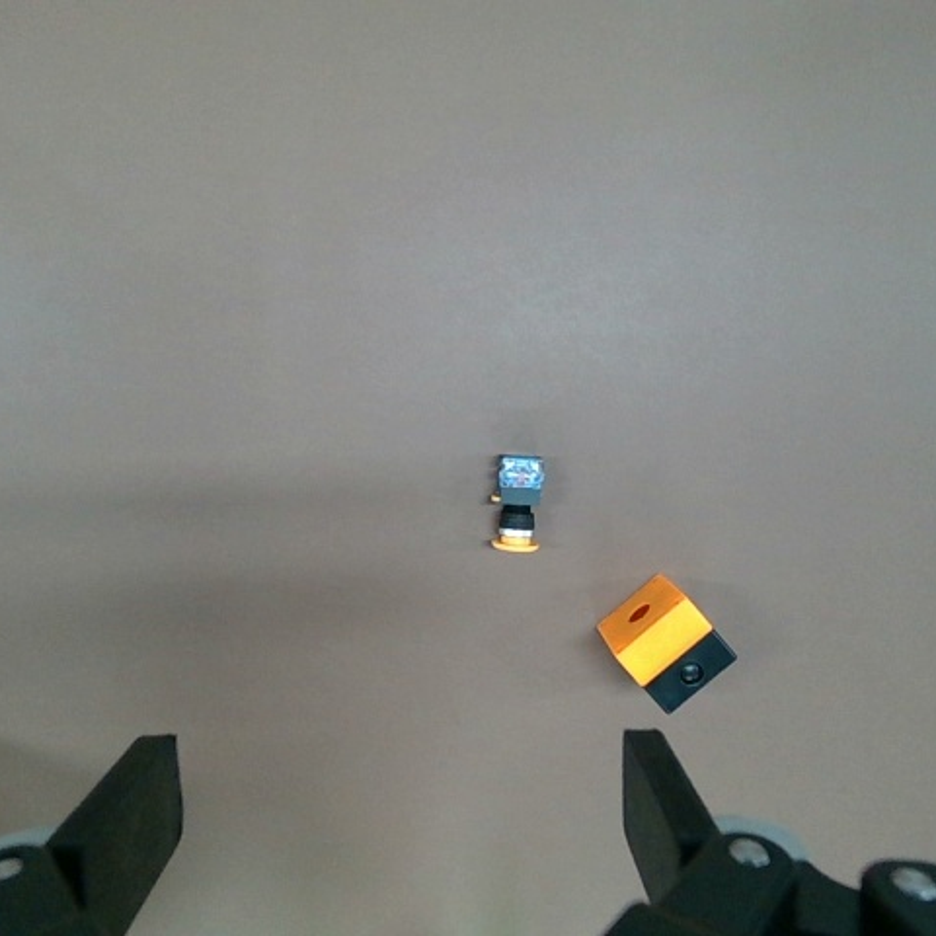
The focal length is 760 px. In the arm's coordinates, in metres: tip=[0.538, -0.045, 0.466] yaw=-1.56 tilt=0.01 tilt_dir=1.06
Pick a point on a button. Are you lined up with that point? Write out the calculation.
Button: pixel (515, 504)
Going straight down, the gripper lands at: (440, 482)
Gap right in the picture ≈ 0.061 m
Gap up in the picture ≈ -0.016 m
Picture right, in the arm's axes = (cos(yaw), sin(yaw)) = (cos(-1.56), sin(-1.56)) = (0.011, -1.000)
Picture up, in the arm's axes = (-sin(yaw), cos(yaw)) = (1.000, 0.011)
Move = gap right × picture right + gap up × picture up = 0.061 × (0.011, -1.000) + (-0.016) × (1.000, 0.011) = (-0.015, -0.061) m
New position = tip + move = (0.538, -0.045) + (-0.015, -0.061) = (0.523, -0.106) m
Distance to move = √((-0.015)² + (-0.061)²) = 0.063 m
Lined up (within 0.02 m)? 0.063 ≥ 0.02, so no
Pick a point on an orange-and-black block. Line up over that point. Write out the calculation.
Orange-and-black block: pixel (667, 638)
Going straight down, the gripper lands at: (440, 482)
Gap right in the picture ≈ 0.171 m
Gap up in the picture ≈ -0.114 m
Picture right, in the arm's axes = (cos(yaw), sin(yaw)) = (cos(-1.56), sin(-1.56)) = (0.011, -1.000)
Picture up, in the arm's axes = (-sin(yaw), cos(yaw)) = (1.000, 0.011)
Move = gap right × picture right + gap up × picture up = 0.171 × (0.011, -1.000) + (-0.114) × (1.000, 0.011) = (-0.112, -0.172) m
New position = tip + move = (0.538, -0.045) + (-0.112, -0.172) = (0.426, -0.217) m
Distance to move = √((-0.112)² + (-0.172)²) = 0.205 m
Already lined up (within 0.02 m)? 0.205 ≥ 0.02, so no
